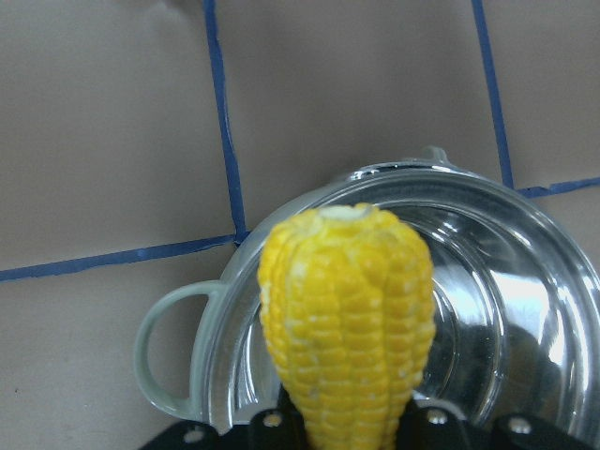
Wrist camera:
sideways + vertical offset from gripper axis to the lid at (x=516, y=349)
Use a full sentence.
To center the lid at (x=516, y=349) on the tool axis, the gripper moves 138 mm to the right and 46 mm down.
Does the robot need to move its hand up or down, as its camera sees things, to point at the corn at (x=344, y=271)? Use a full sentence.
In this camera frame, the fingers aim at the corn at (x=344, y=271) once they move up.
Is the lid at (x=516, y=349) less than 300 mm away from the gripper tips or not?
Yes
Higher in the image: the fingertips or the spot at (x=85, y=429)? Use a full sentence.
The fingertips are higher in the image.
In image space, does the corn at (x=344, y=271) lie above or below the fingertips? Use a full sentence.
The corn at (x=344, y=271) appears above the fingertips in the image.
